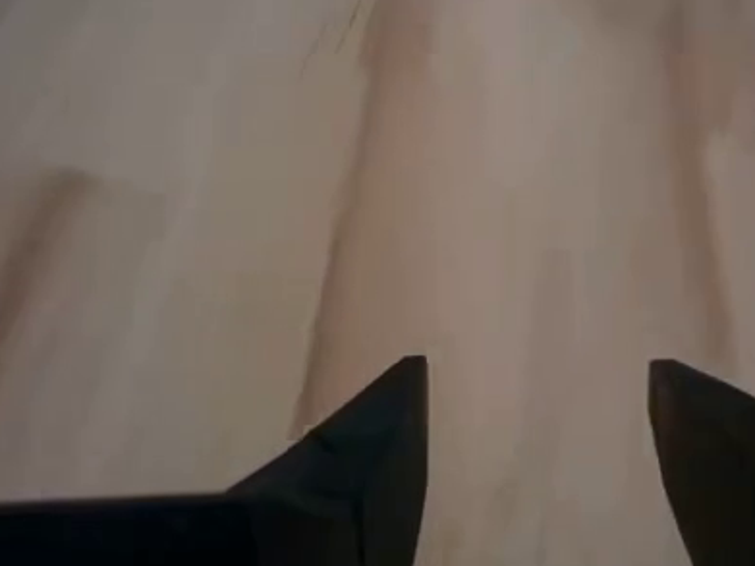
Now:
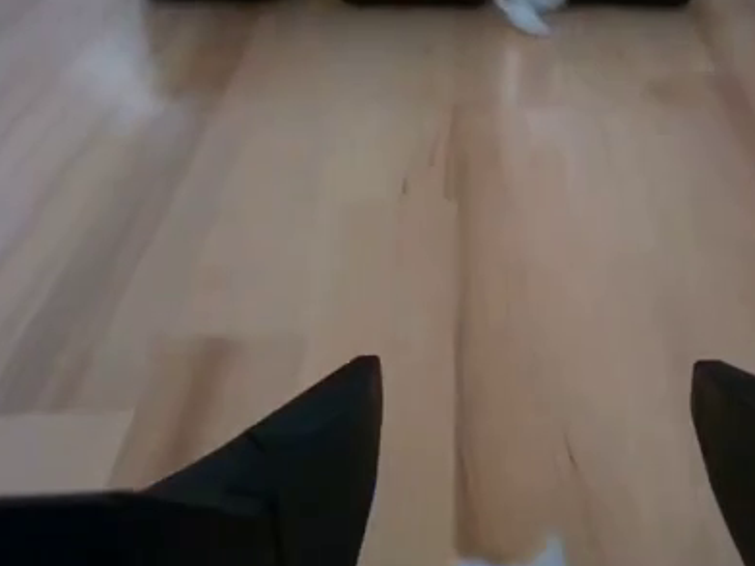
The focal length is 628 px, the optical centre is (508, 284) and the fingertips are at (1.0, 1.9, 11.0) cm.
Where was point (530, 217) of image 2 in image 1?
[442, 119]
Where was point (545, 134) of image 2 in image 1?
[484, 24]
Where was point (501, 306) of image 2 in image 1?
[388, 217]
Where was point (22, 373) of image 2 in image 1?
out of view
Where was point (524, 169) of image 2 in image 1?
[452, 57]
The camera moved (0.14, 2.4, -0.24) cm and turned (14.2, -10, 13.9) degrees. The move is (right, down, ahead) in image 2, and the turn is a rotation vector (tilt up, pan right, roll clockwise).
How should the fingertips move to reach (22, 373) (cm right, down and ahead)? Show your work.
In image 1: out of view, so can't triangulate
Depth by eye ≈ 18.9 cm
Right of the camera ≈ -14.8 cm
Down from the camera ≈ 2.7 cm
Offset = (right, down, depth) - fingertips = (-14.8, 2.7, 18.9) - (1.0, 1.9, 11.0) = (-15.8, 0.8, 7.9) cm
Would the fingertips close on that exact spot? no
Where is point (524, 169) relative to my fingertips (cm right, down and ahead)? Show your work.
In image 1: (452, 57)
Lens distortion: small
With the camera's turn undone = (452, 57) rotated by (-14.2, 10, -13.9) degrees = (530, 227)
Disparity in y = 227 - 169 = 58 px
Pixels from centre = 227 - 284 = -57 px
Depth = (focal length * move down - pixels from centre * move ahead) / disparity = (628 * 2.4 - (-57) * (-0.24)) / 58 = (1507.2 - 13.68) / 58 = 1493.52 / 58 = 25.8 cm
Right of the camera = (x - centre x) * depth / focal length = (524 - 508) * 25.8 / 628 = 0.7 cm
Down from the camera = (y - centre y) * depth / focal length = (169 - 284) * 25.8 / 628 = -4.7 cm
Offset = (right, down, depth) - fingertips = (0.7, -4.7, 25.8) - (1.0, 1.9, 11.0) = (-0.3, -6.6, 14.8) cm
Would the fingertips close on that exact spot? no
